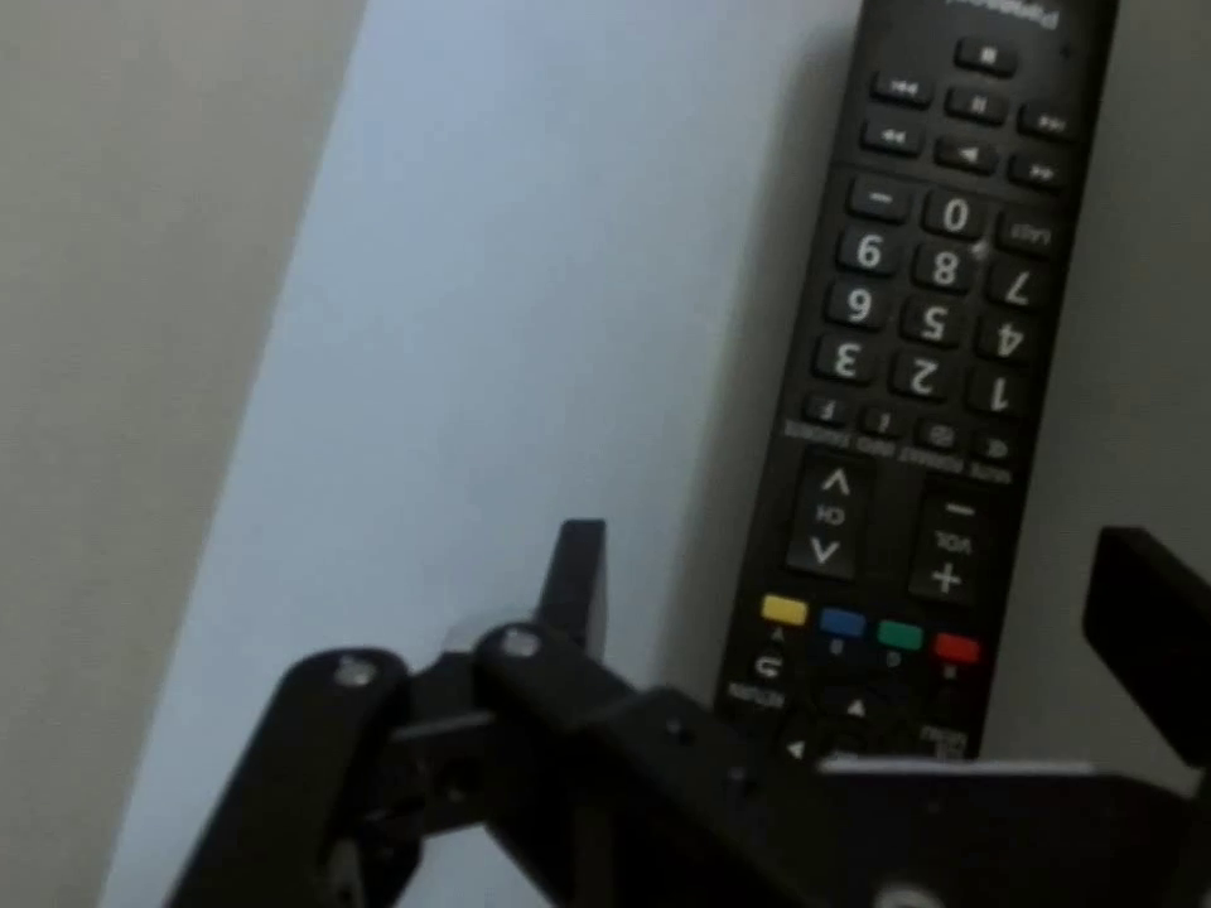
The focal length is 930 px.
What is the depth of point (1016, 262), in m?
0.17
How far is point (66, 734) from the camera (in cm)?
18.3
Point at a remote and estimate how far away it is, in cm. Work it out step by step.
Pixel: (864, 626)
Edges: (791, 350), (1042, 397)
Size in the image = √((1042 − 791)² + (397 − 350)²) = 255 px
Physical size ≈ 4.7 cm
Depth = focal length × physical size / size in the image = 930 × 4.7 / 255 = 17.1 cm
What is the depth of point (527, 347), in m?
0.20
